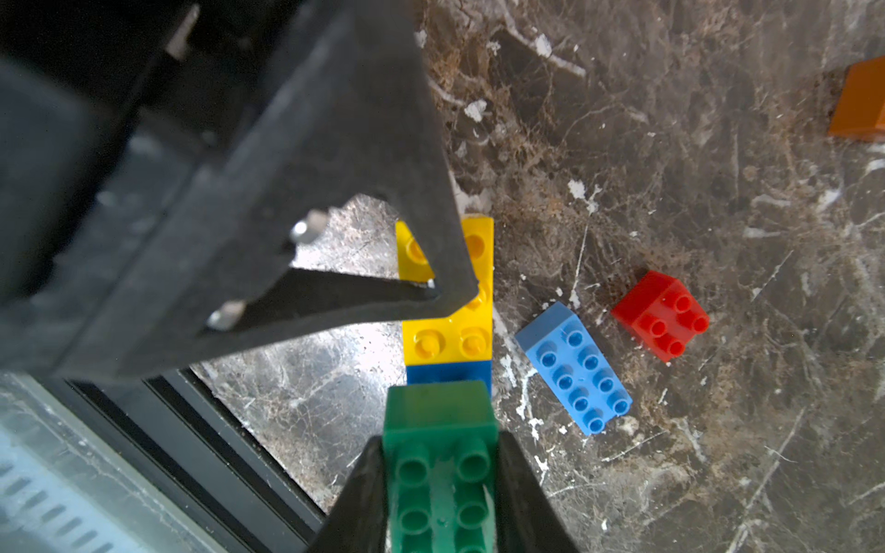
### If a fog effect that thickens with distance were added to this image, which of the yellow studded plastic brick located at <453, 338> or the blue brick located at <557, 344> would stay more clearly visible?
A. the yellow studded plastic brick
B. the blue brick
A.

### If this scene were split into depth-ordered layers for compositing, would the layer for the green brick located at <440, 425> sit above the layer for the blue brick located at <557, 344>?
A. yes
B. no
A.

